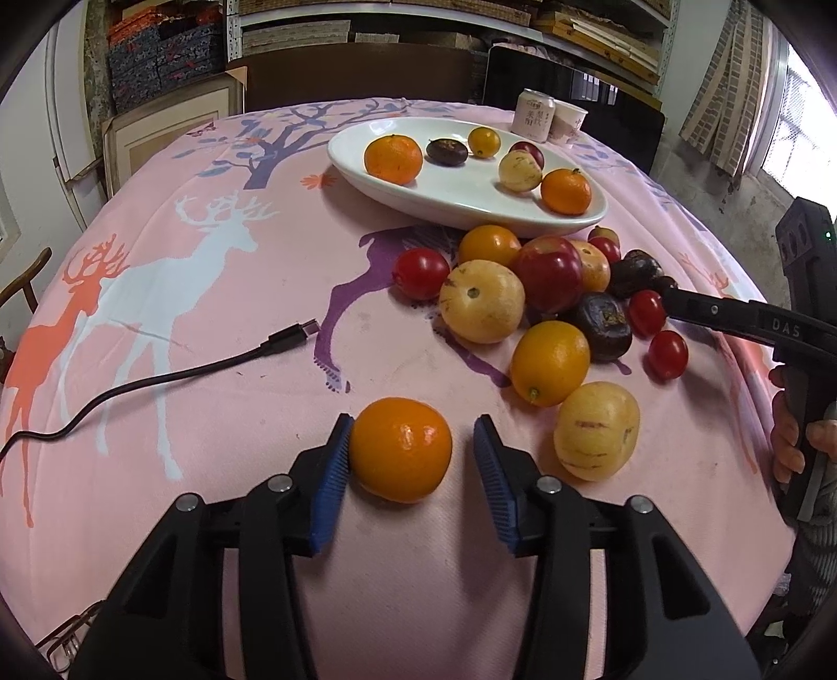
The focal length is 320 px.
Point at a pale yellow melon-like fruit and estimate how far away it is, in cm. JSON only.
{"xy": [597, 429], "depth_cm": 10.0}
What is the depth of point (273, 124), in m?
0.38
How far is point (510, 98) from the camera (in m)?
2.04
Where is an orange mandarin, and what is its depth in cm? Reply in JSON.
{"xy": [400, 450], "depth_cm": 9.8}
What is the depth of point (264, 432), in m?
0.12
